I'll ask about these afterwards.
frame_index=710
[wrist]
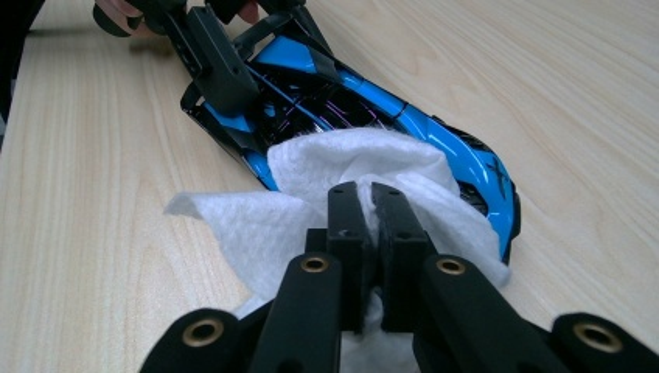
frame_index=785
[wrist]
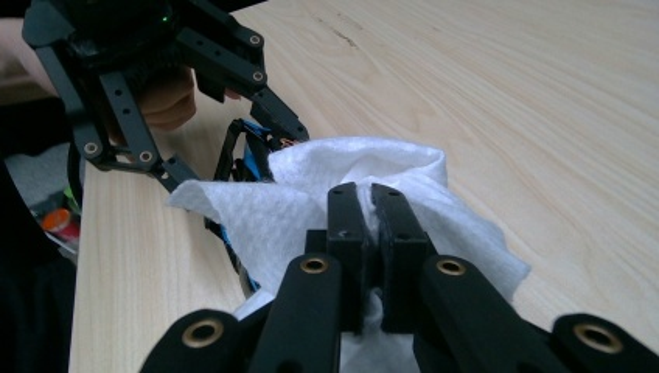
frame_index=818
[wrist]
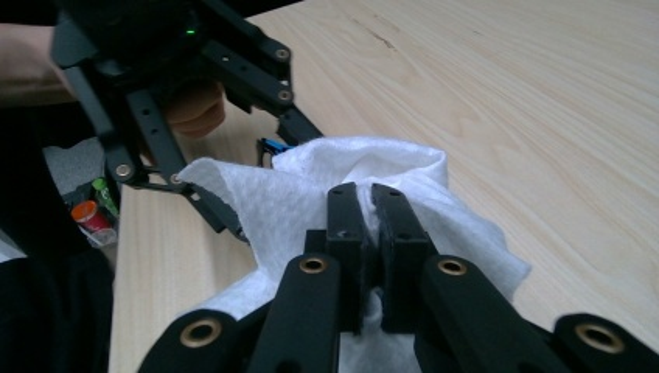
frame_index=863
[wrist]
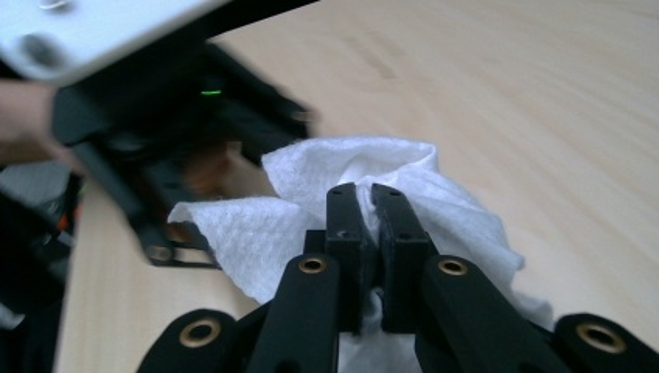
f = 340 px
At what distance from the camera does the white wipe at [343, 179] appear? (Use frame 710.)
101 millimeters
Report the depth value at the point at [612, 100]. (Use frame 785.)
234 millimeters
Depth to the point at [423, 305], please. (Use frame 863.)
67 millimeters
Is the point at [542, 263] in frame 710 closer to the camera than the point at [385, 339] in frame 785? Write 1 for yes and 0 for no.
0
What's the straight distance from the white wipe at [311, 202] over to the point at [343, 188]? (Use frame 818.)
10 millimeters
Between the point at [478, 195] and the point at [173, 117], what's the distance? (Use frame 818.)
182 millimeters
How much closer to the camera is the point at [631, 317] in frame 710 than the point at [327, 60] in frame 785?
212 millimeters
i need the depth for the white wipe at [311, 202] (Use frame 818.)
94 millimeters
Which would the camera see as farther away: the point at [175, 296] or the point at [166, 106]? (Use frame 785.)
the point at [166, 106]
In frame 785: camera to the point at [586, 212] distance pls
179 millimeters
